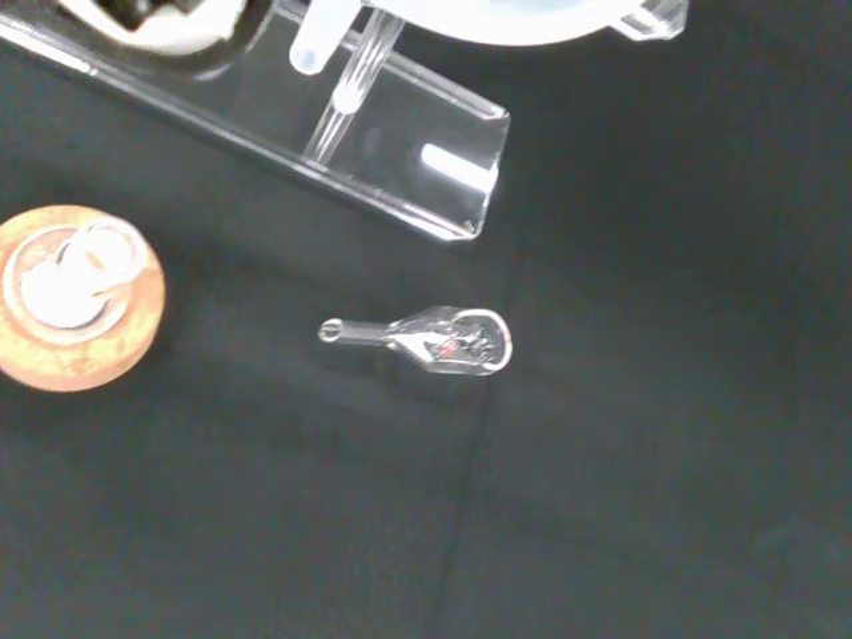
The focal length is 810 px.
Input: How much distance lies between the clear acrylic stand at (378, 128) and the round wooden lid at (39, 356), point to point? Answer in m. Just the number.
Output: 0.229
